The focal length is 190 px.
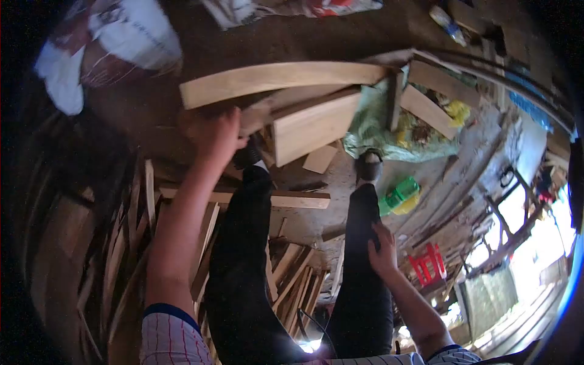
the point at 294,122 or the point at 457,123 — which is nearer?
the point at 294,122

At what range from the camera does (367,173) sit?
77.8 cm

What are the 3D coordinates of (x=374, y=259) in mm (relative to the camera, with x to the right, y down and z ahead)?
(209, 200, 451)

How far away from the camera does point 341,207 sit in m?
1.021

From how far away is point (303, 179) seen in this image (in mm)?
810

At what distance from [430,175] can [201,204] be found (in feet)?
3.411

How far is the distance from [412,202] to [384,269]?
0.732 metres

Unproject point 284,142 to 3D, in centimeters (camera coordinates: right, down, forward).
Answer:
(-3.3, -11.3, 48.1)

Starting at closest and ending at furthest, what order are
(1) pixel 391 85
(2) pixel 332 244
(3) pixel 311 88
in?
(3) pixel 311 88, (1) pixel 391 85, (2) pixel 332 244

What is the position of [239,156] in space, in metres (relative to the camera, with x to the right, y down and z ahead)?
(-0.203, -0.101, 0.634)

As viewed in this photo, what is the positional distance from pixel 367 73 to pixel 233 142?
383 millimetres

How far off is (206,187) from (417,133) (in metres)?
0.782

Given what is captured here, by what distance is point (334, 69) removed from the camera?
1.215 feet

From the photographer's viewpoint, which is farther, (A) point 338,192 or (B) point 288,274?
(B) point 288,274

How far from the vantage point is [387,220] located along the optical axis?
1.184 meters

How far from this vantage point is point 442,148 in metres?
0.716

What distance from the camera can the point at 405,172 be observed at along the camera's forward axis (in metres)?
0.894

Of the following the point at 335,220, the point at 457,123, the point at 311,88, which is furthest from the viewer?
the point at 335,220

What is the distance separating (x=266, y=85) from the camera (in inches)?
13.20

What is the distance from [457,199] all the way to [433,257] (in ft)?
3.051

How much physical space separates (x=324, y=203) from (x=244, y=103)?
0.584m

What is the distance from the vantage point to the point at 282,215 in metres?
1.004

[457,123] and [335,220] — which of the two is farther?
[335,220]
